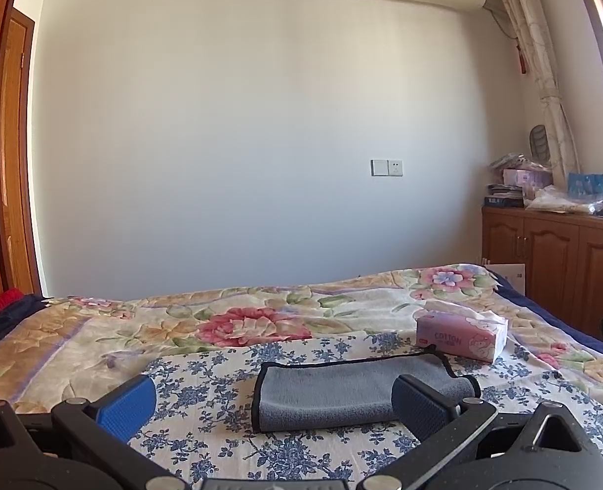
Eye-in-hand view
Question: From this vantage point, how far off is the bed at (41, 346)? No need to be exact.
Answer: ~62 centimetres

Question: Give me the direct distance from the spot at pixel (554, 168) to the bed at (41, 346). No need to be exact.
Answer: ~224 centimetres

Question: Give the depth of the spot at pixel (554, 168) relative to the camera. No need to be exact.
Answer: ~160 centimetres

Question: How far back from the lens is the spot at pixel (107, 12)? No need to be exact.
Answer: ~159 centimetres

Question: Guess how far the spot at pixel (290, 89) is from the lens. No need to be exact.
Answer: ~179 centimetres

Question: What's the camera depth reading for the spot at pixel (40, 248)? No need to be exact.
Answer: ~172 centimetres

